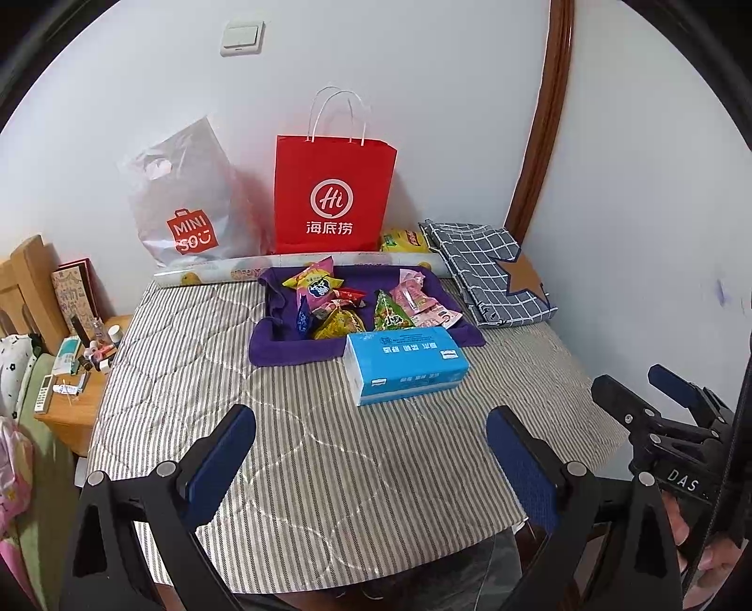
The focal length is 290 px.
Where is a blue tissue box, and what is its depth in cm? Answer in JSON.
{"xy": [387, 365], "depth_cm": 35.8}
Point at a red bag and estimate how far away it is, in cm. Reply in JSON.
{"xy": [330, 183], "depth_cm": 50.5}
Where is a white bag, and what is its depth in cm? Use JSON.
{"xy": [191, 208], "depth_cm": 41.8}
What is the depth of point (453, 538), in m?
0.25
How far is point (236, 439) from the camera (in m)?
0.09
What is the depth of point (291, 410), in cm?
35.2
